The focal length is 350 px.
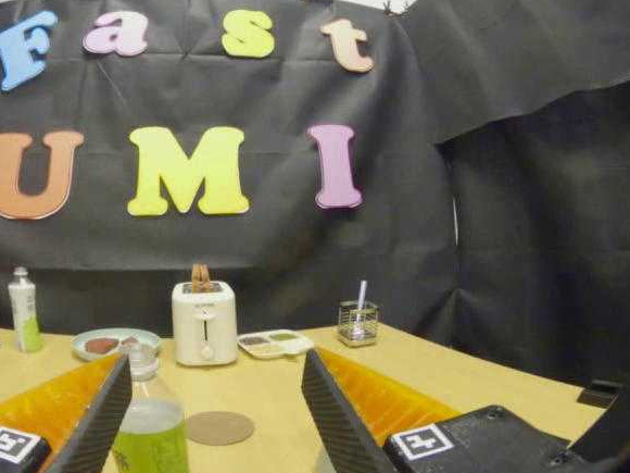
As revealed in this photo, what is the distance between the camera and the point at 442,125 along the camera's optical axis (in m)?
1.167

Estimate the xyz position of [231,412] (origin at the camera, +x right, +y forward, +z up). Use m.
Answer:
(-0.097, 0.419, -0.282)

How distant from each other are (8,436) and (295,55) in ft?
4.108

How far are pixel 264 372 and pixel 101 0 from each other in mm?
1394

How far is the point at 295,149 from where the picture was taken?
1017mm

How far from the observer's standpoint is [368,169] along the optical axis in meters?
1.107

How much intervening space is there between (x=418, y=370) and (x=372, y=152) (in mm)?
789

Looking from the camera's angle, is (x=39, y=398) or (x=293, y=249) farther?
(x=293, y=249)

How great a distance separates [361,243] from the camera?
107.4 centimetres

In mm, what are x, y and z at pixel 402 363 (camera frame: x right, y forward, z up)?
(184, 626, -278)

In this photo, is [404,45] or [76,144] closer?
[76,144]

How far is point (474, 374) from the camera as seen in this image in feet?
1.731

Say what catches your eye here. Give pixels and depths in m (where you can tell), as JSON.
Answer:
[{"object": "white toaster", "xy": [204, 322], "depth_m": 0.599}, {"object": "white-and-green bottle", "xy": [24, 311], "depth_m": 0.489}, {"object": "small divided tray", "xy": [275, 344], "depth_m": 0.716}, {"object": "plate", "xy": [115, 344]}, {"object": "pale translucent cup", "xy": [325, 470], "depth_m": 0.269}, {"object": "round brown coaster", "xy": [219, 427], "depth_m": 0.369}]

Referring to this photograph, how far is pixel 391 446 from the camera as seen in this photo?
0.248ft

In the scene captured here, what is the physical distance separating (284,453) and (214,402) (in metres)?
0.172

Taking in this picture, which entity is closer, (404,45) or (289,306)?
(289,306)

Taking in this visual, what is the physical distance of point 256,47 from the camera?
0.983 metres

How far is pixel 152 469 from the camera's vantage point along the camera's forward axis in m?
0.173
